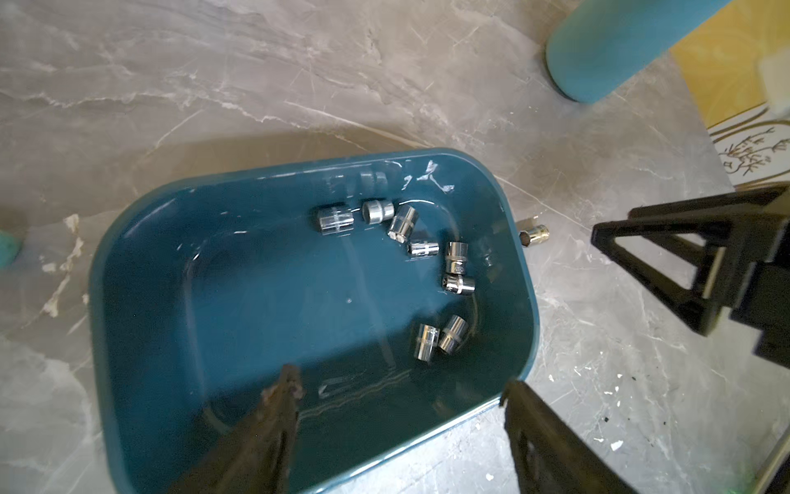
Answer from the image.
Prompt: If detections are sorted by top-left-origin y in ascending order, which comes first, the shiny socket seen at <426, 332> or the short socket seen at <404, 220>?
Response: The short socket

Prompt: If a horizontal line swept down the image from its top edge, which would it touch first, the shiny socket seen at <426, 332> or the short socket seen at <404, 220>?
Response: The short socket

